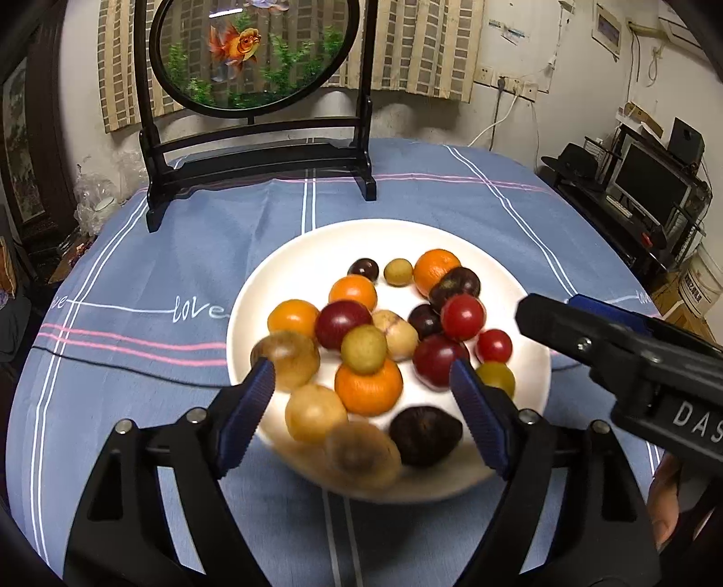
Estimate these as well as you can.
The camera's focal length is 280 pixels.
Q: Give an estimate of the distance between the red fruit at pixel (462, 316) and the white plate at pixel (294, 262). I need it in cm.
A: Around 15.7 centimeters, point to point.
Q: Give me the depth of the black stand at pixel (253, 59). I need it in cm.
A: About 26.4 centimeters from the camera.
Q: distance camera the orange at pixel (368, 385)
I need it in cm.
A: Roughly 15.8 centimeters.
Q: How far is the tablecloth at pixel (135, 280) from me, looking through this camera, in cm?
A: 24.6 centimeters.
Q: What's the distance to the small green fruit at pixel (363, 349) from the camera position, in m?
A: I'd estimate 0.152 meters.
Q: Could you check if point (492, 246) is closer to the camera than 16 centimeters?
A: no
